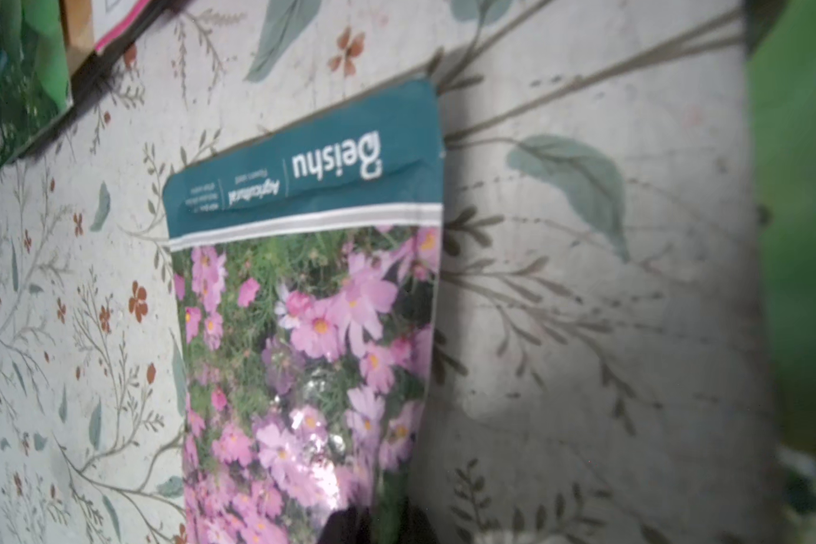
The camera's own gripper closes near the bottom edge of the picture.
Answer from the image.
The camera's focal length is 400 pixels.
To line up on the seed bag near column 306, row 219, the camera view shows the gripper should go up.
To reach the seed bag, the hand has to go left.
